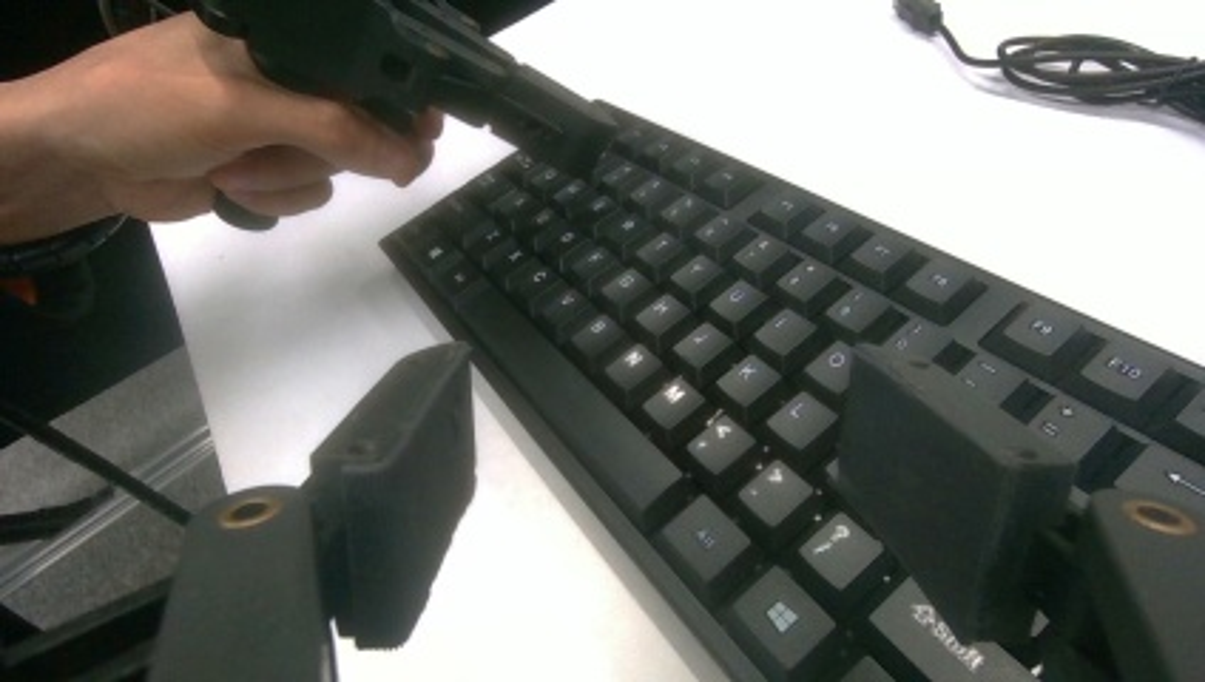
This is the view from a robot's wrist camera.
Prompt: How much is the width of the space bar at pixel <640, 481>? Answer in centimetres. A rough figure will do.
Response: 2 cm

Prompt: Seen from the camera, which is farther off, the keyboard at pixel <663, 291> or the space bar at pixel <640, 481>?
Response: the keyboard

